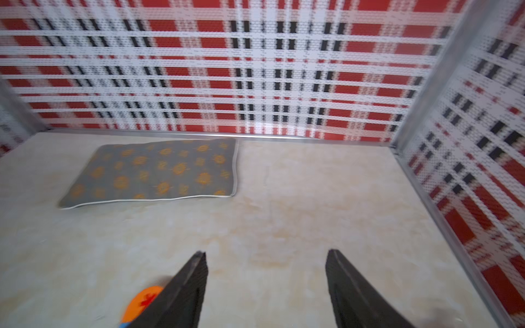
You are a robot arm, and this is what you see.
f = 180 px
Question: Lateral offset, tool tip to the grey cushion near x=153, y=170?
Answer: 25.1 centimeters to the left to line up with the grey cushion.

Question: How far ahead of the fingertips is the grey cushion, measured along the gripper's pointing direction?
Answer: Something like 29.4 centimeters.

